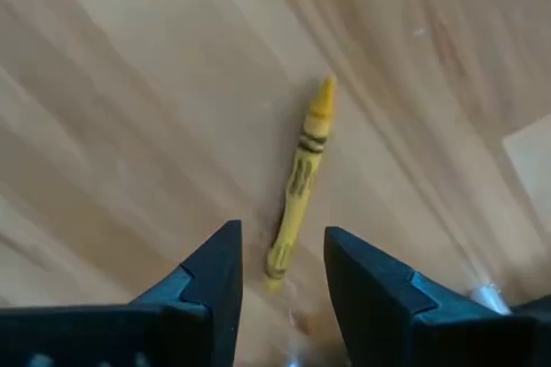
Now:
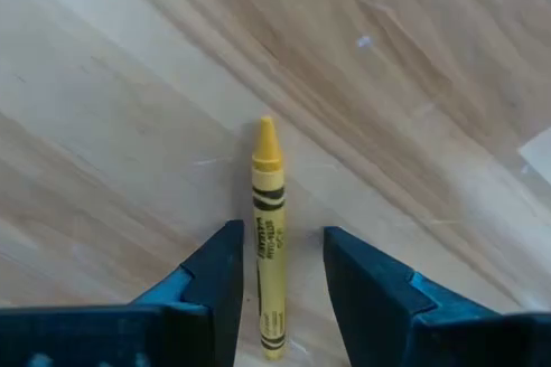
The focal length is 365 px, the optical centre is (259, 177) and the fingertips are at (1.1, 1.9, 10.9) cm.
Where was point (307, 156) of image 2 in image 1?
[349, 115]
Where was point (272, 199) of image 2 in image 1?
[315, 144]
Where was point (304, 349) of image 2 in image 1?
[294, 286]
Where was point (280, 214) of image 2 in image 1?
[317, 159]
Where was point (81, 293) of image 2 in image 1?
[111, 209]
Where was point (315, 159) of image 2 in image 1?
[355, 119]
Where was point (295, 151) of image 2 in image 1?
[341, 109]
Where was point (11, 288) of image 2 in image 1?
[42, 197]
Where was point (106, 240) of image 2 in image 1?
[154, 161]
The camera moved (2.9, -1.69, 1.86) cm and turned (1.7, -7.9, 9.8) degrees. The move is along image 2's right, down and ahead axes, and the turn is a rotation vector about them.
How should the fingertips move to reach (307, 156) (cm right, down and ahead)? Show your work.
In image 1: (349, 115)
Lens distortion: small
Without the rotation = (349, 115) rotated by (-1.7, 7.9, -9.8) degrees = (392, 104)
Parallax in x = 392 - 307 = 85 px
Pixels from centre = 392 - 259 = 133 px
Depth = (focal length * move right - pixels from centre * move ahead) / parallax = (365 * 2.9 - 133 * 1.86) / 85 = (1058.5 - 247.38) / 85 = 811.12 / 85 = 9.5 cm
Right of the camera = (x - centre x) * depth / focal length = (307 - 259) * 9.5 / 365 = 1.2 cm
Down from the camera = (y - centre y) * depth / focal length = (156 - 177) * 9.5 / 365 = -0.5 cm
From the fingertips = (right, down, depth) - fingertips = (1.2, -0.5, 9.5) - (1.1, 1.9, 10.9) = (0.1, -2.4, -1.4) cm
Between the fingers? no
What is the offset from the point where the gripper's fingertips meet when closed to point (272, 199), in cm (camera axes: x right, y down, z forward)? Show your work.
In image 1: (315, 144)
Lens distortion: small
Without the rotation = (315, 144) rotated by (-1.7, 7.9, -9.8) degrees = (362, 140)
Parallax in x = 362 - 272 = 90 px
Pixels from centre = 362 - 259 = 103 px
Depth = (focal length * move right - pixels from centre * move ahead) / parallax = (365 * 2.9 - 103 * 1.86) / 90 = (1058.5 - 191.58) / 90 = 866.92 / 90 = 9.6 cm
Right of the camera = (x - centre x) * depth / focal length = (272 - 259) * 9.6 / 365 = 0.3 cm
Down from the camera = (y - centre y) * depth / focal length = (199 - 177) * 9.6 / 365 = 0.6 cm
From the fingertips = (right, down, depth) - fingertips = (0.3, 0.6, 9.6) - (1.1, 1.9, 10.9) = (-0.8, -1.3, -1.3) cm
Between the fingers? maybe
